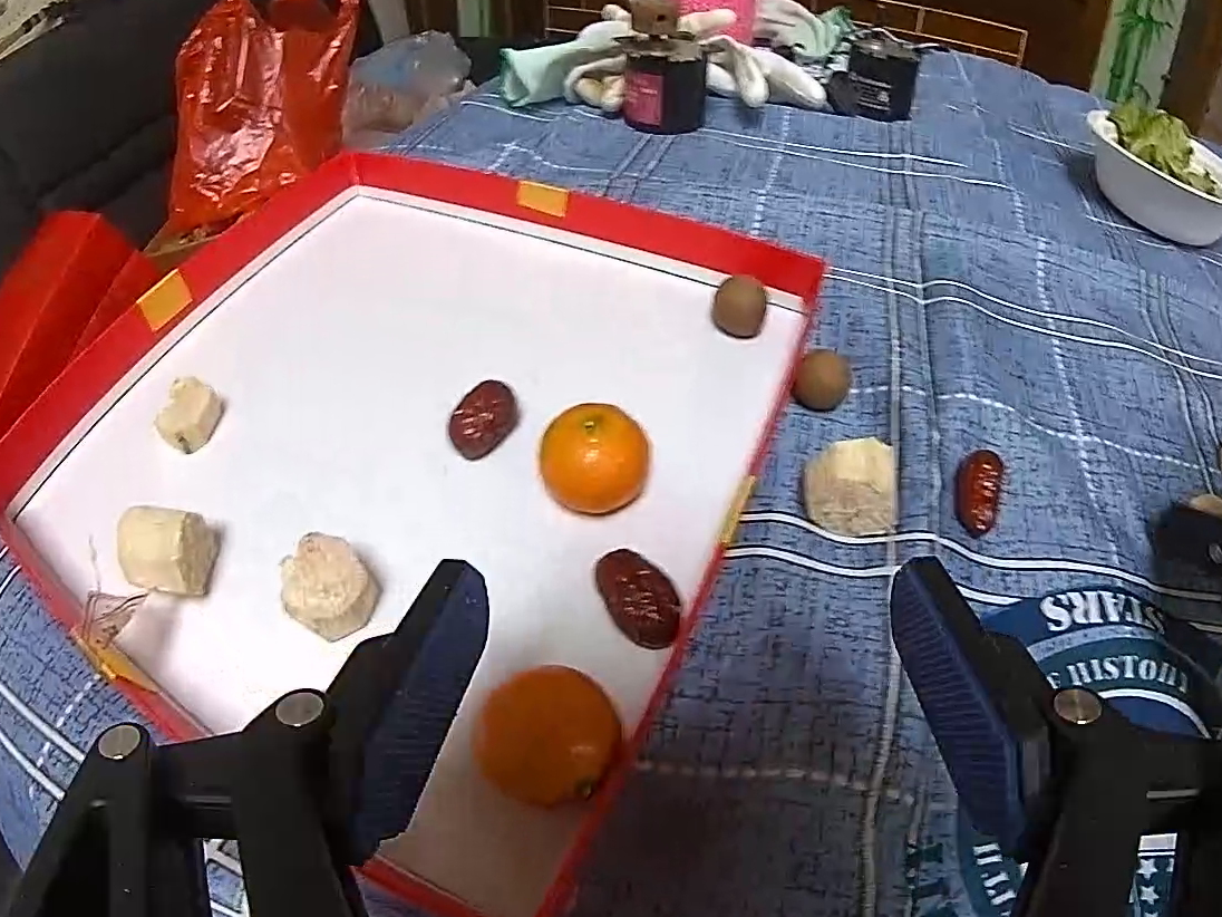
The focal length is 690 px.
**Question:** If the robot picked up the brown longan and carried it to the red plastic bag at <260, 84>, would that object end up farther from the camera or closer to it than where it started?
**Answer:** Farther

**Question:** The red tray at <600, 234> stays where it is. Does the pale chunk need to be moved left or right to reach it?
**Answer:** Left

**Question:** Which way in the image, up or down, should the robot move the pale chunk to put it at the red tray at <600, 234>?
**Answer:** Up

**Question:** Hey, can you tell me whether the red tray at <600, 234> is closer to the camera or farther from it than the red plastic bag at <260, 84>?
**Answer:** Closer

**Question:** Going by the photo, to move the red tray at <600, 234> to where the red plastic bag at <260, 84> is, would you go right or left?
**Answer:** Left

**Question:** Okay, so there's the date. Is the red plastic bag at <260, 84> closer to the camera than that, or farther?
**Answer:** Farther

